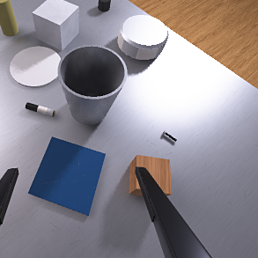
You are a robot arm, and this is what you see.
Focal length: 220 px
[request] At what distance from the camera does the point at (158,11) appear?
[reply] approx. 1.484 metres
[request] Is it the point at (238,68) or the cube at (156,171) that's farther from the camera?
[reply] the point at (238,68)
[request] Which is the closer of the two, the can at (142,37) or the tile at (68,175)?
[reply] the tile
[request] What's the range from the camera to the point at (170,152)?
[reply] approx. 0.326 metres
[request] how far away is the battery at (40,109) from the camera in this shot
[reply] approx. 0.296 metres
[request] depth from camera for the cup at (91,80)
[reply] approx. 0.311 metres
